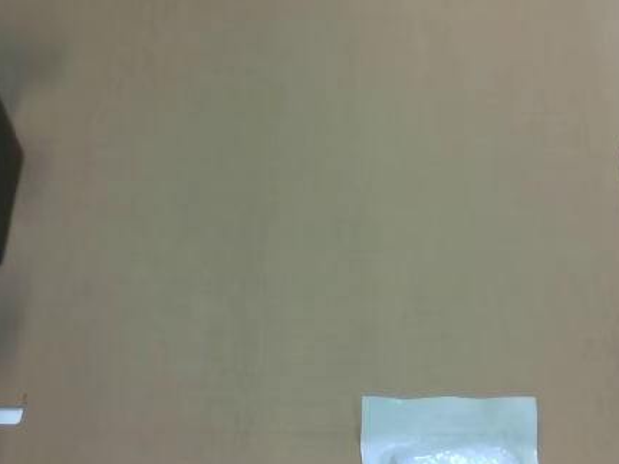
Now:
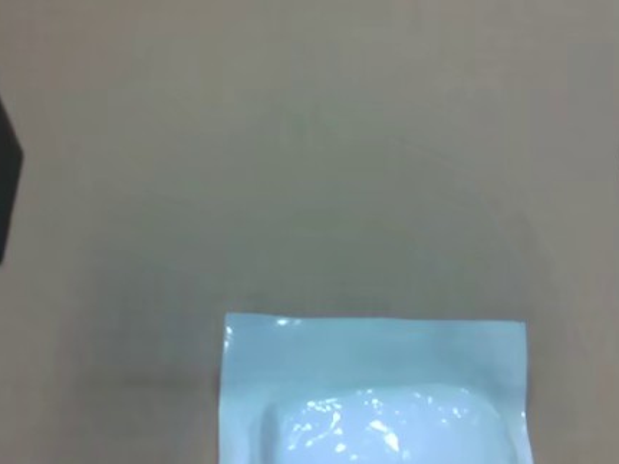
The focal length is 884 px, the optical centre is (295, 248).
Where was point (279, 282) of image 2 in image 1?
[389, 368]
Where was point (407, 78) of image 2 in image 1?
[463, 217]
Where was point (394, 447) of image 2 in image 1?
out of view
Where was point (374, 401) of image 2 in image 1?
[451, 457]
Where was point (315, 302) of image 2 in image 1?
[411, 381]
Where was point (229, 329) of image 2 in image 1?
[364, 405]
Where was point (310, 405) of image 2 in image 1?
[417, 459]
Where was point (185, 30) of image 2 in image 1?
[317, 186]
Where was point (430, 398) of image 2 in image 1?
[480, 455]
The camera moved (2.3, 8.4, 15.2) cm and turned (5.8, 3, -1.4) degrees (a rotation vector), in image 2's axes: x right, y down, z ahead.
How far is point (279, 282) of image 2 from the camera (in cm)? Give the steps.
Same point in image 1: (389, 368)
Lens distortion: small
Corrected for the turn = (389, 368) rotated by (-5.8, -3, 1.4) degrees = (340, 462)
Shift in y = 462 - 282 = 180 px
Pixels from centre = 462 - 248 = 214 px
Depth = (focal length · move down - pixels from centre · move ahead) / shift = (884 · 8.4 - 214 · 15.2) / 180 = (7425.6 - 3252.8) / 180 = 4172.8 / 180 = 23.2 cm
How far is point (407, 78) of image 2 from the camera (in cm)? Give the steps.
Same point in image 1: (463, 217)
Lens distortion: small
Corrected for the turn = (463, 217) rotated by (-5.8, -3, 1.4) degrees = (415, 310)
Shift in y = 310 - 78 = 232 px
Pixels from centre = 310 - 248 = 62 px
Depth = (focal length · move down - pixels from centre · move ahead) / shift = (884 · 8.4 - 62 · 15.2) / 232 = (7425.6 - 942.4) / 232 = 6483.2 / 232 = 27.9 cm
